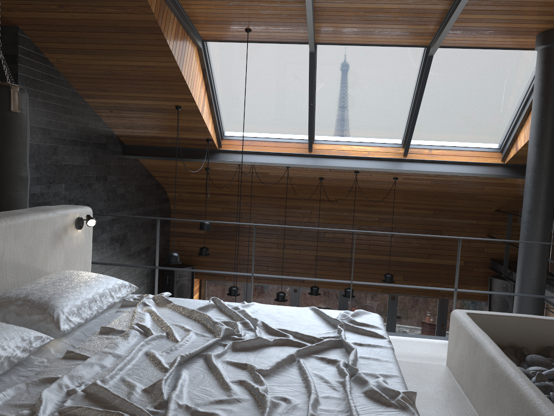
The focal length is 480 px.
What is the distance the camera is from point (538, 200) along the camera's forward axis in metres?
4.85

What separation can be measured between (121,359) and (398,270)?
754 centimetres

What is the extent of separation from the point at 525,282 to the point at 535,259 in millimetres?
261

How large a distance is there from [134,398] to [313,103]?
16.5 feet

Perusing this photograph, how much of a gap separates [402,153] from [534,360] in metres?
4.19

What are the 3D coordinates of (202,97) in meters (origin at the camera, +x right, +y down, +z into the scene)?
(-0.91, -1.34, 5.84)

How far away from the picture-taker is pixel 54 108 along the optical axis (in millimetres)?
5141

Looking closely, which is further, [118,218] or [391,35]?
[118,218]

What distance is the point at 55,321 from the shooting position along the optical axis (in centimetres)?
210

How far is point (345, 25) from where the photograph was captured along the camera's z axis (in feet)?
16.2

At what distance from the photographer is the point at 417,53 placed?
5.53 metres

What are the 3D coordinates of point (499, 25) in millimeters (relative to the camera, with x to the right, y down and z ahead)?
(2174, -1778, 4697)

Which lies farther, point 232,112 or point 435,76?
point 232,112

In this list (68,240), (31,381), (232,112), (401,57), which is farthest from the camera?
(232,112)

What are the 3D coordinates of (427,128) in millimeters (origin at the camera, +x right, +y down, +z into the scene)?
(2017, -1059, 6445)

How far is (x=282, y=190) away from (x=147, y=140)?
2577mm

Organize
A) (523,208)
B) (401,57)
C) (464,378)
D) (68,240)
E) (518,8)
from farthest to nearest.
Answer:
(401,57)
(523,208)
(518,8)
(68,240)
(464,378)

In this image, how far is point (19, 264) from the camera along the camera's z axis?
8.41 feet

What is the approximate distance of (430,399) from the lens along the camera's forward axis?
265 centimetres

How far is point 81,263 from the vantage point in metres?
3.23

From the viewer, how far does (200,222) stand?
6.60 metres

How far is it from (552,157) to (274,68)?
10.6 ft

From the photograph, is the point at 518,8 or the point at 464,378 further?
the point at 518,8
